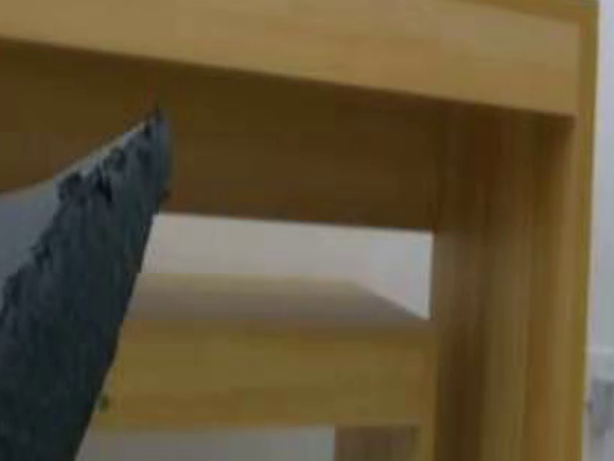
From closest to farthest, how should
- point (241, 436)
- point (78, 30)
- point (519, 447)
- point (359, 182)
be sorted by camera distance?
point (78, 30), point (519, 447), point (359, 182), point (241, 436)

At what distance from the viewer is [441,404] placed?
3.012 feet

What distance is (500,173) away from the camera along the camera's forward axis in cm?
80.0

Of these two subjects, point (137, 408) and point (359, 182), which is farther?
point (359, 182)

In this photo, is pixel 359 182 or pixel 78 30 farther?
pixel 359 182

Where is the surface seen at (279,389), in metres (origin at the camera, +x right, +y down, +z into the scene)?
(-0.026, 0.127, 0.795)

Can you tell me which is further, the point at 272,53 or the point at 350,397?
the point at 350,397

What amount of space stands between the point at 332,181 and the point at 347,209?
0.036m

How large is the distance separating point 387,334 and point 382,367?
0.029 m

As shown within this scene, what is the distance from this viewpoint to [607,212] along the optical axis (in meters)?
1.399

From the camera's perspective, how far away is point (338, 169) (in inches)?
39.57

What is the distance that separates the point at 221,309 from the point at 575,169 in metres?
0.400

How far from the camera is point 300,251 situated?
1.283m

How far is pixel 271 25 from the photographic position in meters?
0.637

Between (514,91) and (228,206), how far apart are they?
43.4 centimetres

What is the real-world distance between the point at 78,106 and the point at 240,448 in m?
0.547

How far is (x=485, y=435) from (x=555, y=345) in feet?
0.522

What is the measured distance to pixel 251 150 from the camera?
98.1 centimetres

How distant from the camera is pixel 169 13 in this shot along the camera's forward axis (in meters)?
0.620

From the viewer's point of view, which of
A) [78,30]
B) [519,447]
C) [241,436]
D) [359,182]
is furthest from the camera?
[241,436]

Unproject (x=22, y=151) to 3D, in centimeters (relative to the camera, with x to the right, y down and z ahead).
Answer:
(-34.4, -7.5, 93.0)

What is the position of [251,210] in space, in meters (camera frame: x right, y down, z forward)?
(-0.071, -0.022, 0.987)

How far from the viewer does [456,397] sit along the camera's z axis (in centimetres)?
88.6
